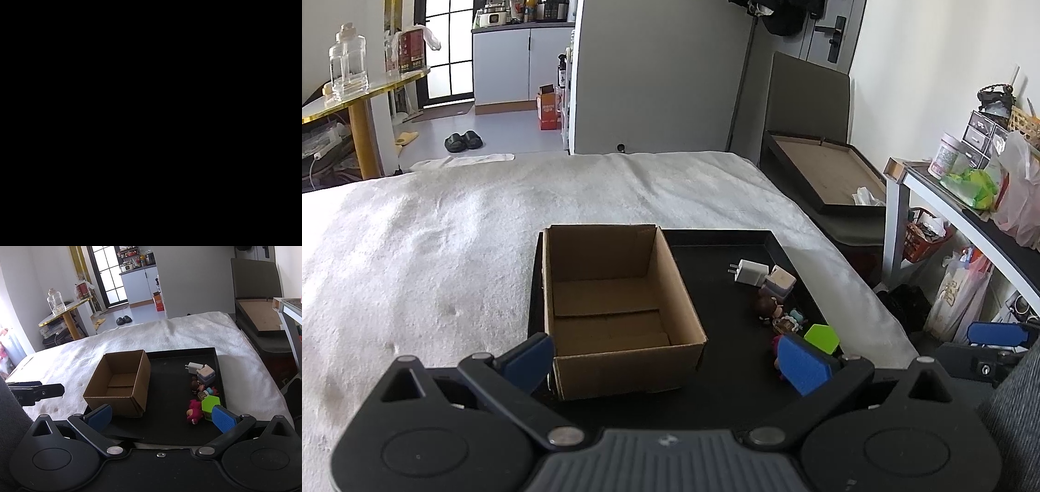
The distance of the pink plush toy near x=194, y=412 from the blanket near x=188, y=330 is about 50.5 cm.
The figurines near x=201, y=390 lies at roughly 43.7 cm from the camera.
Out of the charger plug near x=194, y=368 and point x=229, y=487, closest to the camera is point x=229, y=487.
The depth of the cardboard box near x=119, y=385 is 54.1 cm.
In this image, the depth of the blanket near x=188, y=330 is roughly 76.3 cm.
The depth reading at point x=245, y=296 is 78.1 cm.
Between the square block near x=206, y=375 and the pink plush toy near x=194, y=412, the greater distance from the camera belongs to the square block.
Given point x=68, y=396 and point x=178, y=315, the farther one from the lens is point x=178, y=315.
